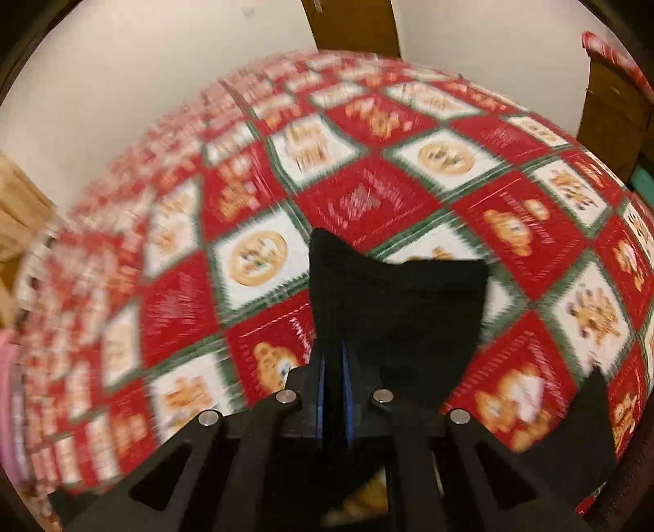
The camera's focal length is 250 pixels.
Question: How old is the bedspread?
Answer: Can't tell from the photo.

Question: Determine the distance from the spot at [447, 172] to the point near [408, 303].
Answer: ~5.1 inches

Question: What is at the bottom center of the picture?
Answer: A black gripper.

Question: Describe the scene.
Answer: A wide-angle view shows a bed covered with a red, white and green patchwork-style bedspread printed with teddy bears. A black gripper reaches in from the bottom, with dark fabric lying around its jaws. Behind the bed are a pale wall and some brown wooden furniture.

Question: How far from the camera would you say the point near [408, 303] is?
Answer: ~5.7 inches

